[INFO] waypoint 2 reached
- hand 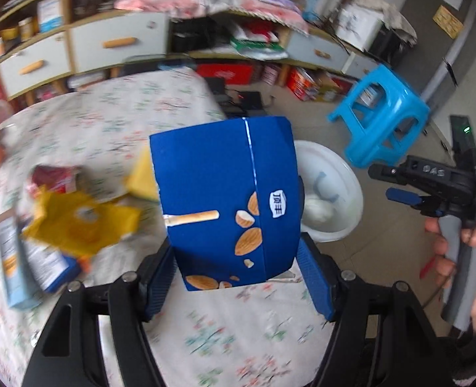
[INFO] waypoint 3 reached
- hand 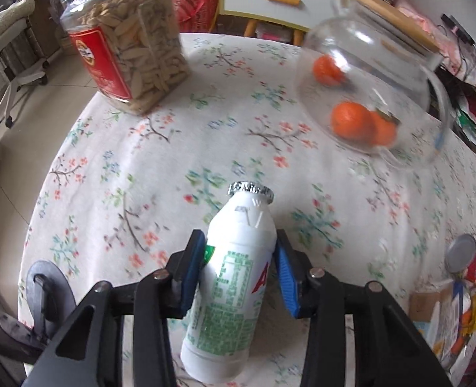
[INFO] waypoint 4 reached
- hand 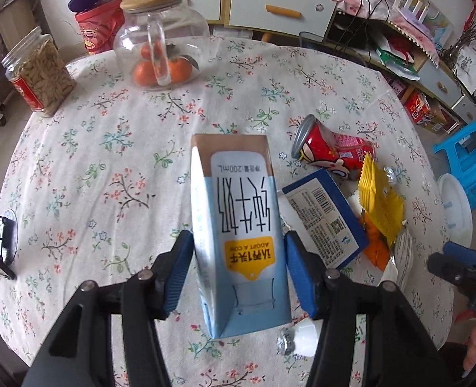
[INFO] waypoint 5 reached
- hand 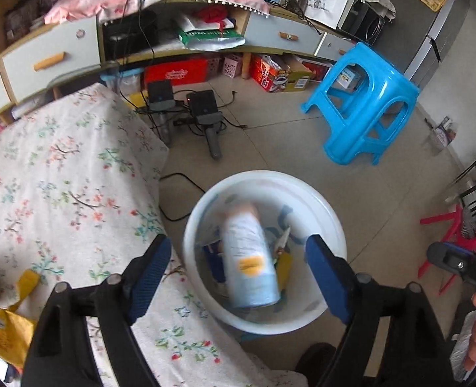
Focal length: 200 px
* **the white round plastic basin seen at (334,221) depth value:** 23.2cm
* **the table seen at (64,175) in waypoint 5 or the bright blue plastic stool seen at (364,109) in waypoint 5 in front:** the table
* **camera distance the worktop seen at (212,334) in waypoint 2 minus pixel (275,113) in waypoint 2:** -72.8cm
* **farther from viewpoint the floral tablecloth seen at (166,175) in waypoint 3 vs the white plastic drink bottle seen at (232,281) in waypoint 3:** the floral tablecloth
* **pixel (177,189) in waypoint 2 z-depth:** 9.0cm
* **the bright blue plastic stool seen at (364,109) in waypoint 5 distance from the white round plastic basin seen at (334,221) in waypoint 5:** 59.9cm
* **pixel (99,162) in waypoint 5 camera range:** 18.8cm
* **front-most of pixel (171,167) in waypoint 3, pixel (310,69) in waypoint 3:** pixel (171,167) in waypoint 3
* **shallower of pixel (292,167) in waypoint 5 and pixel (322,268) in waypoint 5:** pixel (322,268) in waypoint 5
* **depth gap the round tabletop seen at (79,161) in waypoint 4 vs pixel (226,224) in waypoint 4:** 7.9cm
